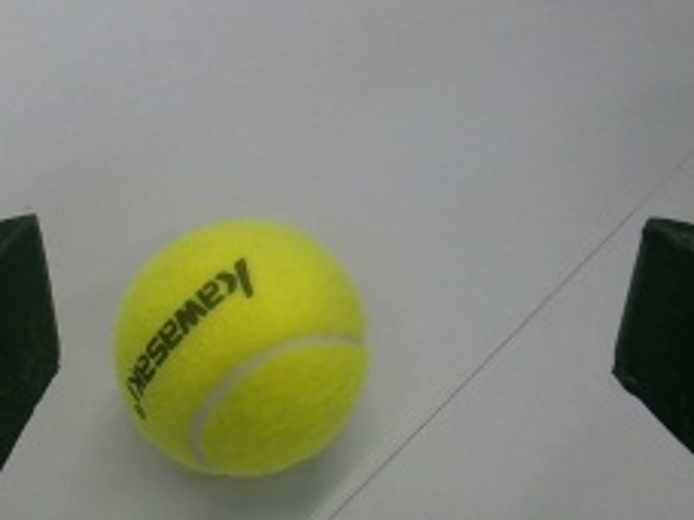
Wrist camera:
Q: Would you mind estimating how wide the tennis ball @ column 238, row 323 is? (Unit: cm) Just the number.
A: 6.0
Q: From where this photo was taken, how far away is the tennis ball @ column 238, row 323? (Unit: cm) Just the number.
A: 14.5
